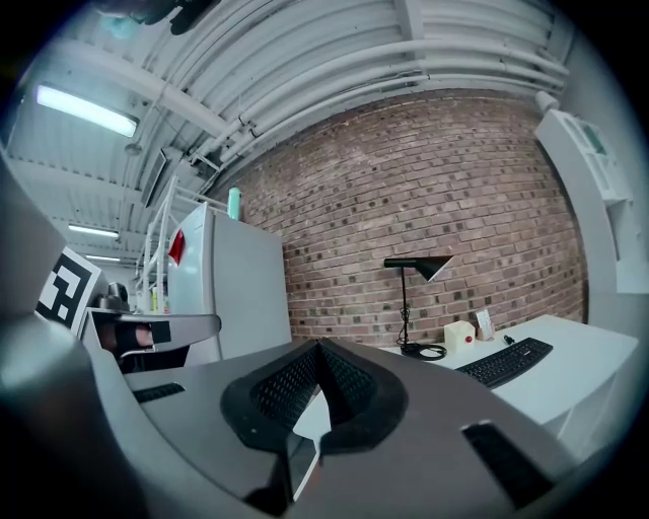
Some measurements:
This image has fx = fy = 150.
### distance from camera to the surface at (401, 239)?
It's 74.9 cm away.

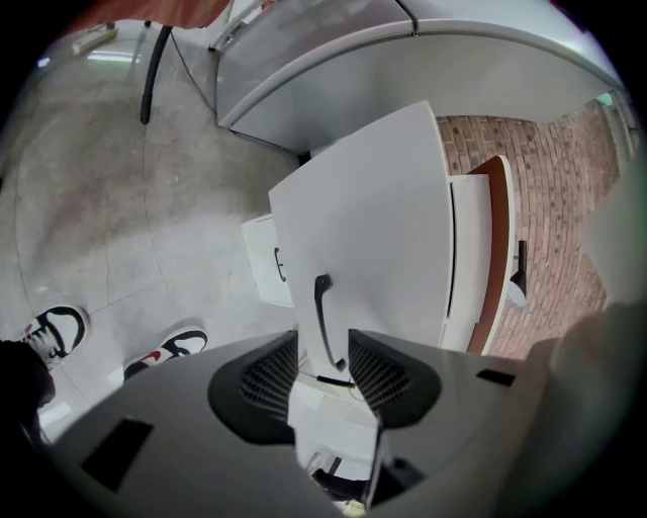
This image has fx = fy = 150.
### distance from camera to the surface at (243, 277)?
It's 53.6 cm away.

